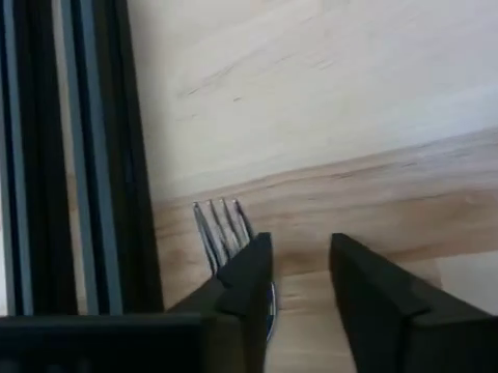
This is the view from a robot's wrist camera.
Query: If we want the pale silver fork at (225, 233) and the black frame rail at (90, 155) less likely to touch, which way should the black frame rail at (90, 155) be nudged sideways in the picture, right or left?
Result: left
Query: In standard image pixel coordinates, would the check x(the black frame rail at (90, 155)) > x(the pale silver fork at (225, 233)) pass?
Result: no
